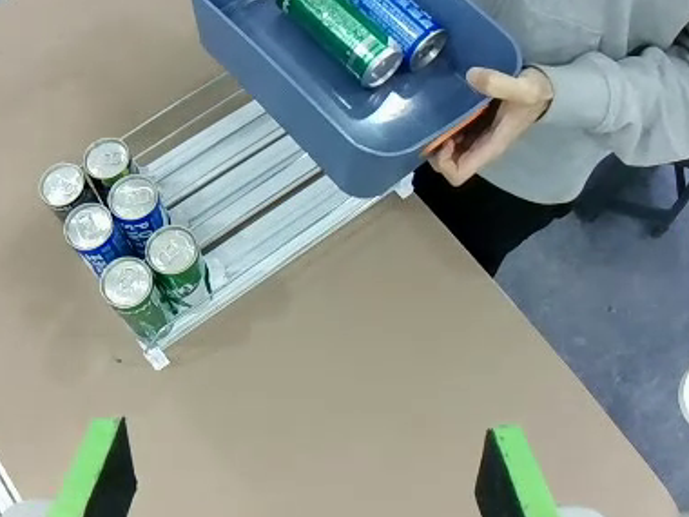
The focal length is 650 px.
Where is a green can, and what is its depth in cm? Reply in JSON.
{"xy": [338, 26], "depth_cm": 58.7}
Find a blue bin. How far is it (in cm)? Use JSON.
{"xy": [394, 129], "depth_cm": 60.4}
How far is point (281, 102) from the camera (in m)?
0.571
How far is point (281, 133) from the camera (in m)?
0.832
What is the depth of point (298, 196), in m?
0.797
